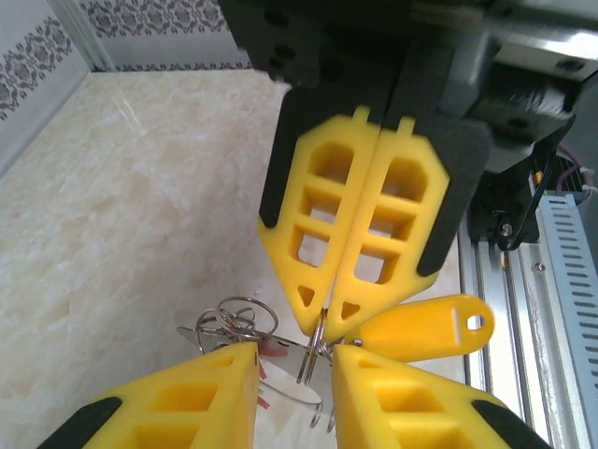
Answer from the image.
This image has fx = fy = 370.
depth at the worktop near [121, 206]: 52.5 cm
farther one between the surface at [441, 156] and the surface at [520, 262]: The surface at [520, 262]
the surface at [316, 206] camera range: 11.4 cm
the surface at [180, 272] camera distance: 44.6 cm
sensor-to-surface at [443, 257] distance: 9.6 cm
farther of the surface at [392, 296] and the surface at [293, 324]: The surface at [293, 324]
